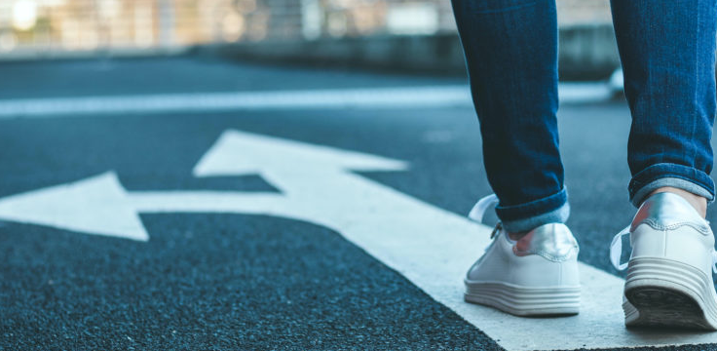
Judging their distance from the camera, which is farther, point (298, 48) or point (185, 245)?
point (298, 48)

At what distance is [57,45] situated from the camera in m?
30.6

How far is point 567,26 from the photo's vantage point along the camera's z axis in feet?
29.0

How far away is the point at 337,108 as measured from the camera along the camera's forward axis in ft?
20.5

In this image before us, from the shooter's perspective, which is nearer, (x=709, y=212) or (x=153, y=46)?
(x=709, y=212)

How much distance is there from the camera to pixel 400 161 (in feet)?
12.3

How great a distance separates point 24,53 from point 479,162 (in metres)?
28.4

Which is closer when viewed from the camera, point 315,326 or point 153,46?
point 315,326

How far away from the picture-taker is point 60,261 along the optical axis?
2111mm

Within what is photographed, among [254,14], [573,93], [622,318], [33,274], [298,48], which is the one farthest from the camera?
[254,14]

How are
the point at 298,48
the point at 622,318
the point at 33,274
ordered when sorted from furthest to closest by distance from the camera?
1. the point at 298,48
2. the point at 33,274
3. the point at 622,318

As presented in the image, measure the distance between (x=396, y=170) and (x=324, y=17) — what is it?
18293 millimetres

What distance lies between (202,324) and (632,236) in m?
0.69

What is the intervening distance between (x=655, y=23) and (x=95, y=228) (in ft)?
5.15

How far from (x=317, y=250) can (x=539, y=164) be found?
75cm

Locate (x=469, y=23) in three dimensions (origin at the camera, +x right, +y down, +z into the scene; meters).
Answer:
(0.18, -0.24, 1.55)

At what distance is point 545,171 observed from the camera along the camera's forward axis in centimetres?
155

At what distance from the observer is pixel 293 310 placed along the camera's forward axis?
64.7 inches

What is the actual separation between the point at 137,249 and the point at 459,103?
4541 mm

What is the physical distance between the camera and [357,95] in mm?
7560

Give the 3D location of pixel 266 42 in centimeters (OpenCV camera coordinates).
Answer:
(-180, -260, 1904)

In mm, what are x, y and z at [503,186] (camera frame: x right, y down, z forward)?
(234, 18, 1573)

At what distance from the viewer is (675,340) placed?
4.54 ft
